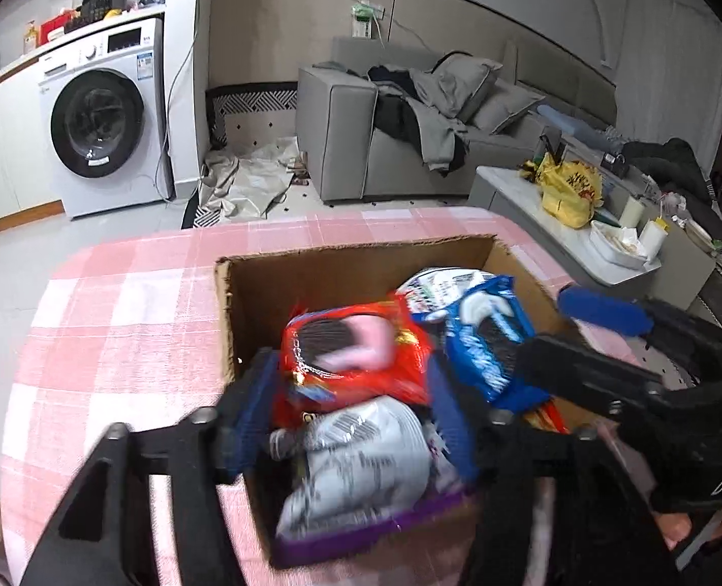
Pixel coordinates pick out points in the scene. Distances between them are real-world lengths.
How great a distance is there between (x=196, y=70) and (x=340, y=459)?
1.756 meters

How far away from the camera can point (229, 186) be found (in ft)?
5.173

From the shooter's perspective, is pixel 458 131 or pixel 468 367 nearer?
pixel 468 367

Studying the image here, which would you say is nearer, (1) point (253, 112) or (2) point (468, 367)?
(2) point (468, 367)

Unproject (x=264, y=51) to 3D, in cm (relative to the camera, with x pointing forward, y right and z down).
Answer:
(151.9, -62.2, -156.3)

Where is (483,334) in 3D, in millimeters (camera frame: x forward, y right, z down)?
(175, 72, 25)

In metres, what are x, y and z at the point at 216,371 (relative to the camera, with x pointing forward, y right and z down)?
(0.267, -0.135, 0.076)

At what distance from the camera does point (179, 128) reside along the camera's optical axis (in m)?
1.242

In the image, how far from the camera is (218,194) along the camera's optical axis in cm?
150.4

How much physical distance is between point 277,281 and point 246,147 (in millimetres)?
2120

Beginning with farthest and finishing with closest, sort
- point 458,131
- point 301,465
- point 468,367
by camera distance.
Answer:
point 458,131 → point 468,367 → point 301,465

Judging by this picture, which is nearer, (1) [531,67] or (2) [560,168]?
(2) [560,168]

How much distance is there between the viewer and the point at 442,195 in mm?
1707

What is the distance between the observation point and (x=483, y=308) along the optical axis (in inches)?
7.32

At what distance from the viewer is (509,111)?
5.372ft

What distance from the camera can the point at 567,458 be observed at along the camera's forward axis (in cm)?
5.9

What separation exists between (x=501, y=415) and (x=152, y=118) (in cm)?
170.1

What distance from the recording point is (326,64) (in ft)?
5.249

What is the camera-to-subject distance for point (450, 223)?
1.702 feet

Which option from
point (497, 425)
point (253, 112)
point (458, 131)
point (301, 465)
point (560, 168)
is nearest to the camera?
point (497, 425)

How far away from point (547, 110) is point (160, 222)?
9.580 ft

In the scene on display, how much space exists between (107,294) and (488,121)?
6.945 feet

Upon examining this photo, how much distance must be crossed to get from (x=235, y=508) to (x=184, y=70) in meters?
1.667
